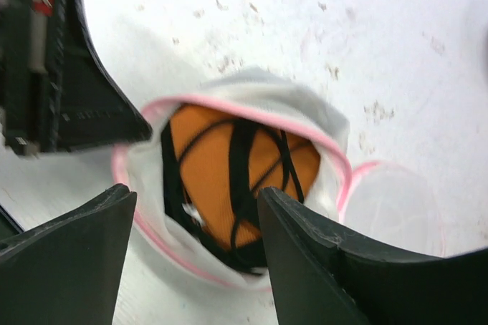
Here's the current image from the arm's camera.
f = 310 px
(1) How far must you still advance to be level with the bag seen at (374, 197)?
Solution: ~3.5 inches
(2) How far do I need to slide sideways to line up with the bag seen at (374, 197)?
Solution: Right by 7.3 inches
